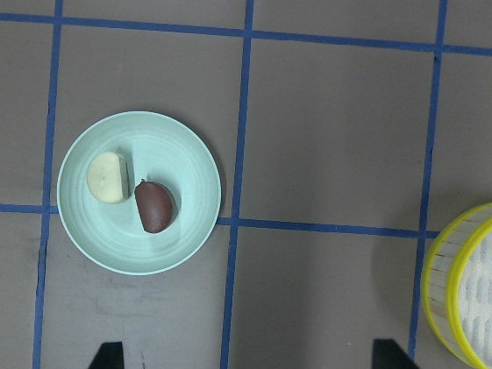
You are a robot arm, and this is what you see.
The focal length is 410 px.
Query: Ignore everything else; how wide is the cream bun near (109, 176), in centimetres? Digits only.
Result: 4.8
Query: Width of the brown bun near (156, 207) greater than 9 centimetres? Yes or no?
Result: no
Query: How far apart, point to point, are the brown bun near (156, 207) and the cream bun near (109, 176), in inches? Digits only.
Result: 2.6
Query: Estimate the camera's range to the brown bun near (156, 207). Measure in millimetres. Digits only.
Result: 478
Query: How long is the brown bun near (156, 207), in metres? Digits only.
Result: 0.062
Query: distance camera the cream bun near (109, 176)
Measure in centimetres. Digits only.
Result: 48.1
